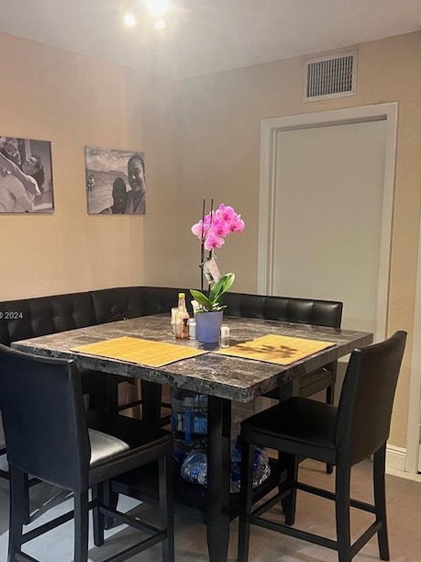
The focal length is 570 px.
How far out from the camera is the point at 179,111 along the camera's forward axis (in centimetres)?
434

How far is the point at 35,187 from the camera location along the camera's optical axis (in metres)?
3.47

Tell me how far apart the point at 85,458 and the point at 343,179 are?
8.23 ft

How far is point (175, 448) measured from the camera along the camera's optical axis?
2.77 metres

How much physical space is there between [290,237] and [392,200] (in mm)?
777

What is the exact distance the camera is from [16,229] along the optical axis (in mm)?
3402

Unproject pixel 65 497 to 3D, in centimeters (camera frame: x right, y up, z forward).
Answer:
(-75, -112, 287)

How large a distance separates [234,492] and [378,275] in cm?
165

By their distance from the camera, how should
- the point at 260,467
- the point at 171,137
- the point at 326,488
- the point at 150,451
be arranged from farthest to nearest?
the point at 171,137 > the point at 326,488 > the point at 260,467 > the point at 150,451

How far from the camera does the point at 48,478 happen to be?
1.94 metres

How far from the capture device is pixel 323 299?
376cm

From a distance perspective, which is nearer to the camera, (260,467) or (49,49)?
(260,467)

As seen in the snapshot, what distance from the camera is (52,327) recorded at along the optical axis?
346 centimetres

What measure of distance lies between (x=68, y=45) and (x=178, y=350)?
217 centimetres

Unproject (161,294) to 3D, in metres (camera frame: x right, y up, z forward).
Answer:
(-0.34, -0.10, 4.02)

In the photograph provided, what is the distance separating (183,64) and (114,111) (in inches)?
22.1

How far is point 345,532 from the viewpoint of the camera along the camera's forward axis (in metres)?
2.07

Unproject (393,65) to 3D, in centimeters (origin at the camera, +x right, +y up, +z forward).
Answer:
(103, 120, 331)

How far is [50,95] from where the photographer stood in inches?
140

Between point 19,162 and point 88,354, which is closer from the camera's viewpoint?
point 88,354

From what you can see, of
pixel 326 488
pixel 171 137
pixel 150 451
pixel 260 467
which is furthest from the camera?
pixel 171 137

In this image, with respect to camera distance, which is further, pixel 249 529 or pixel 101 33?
pixel 101 33

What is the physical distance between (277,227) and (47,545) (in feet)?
8.05
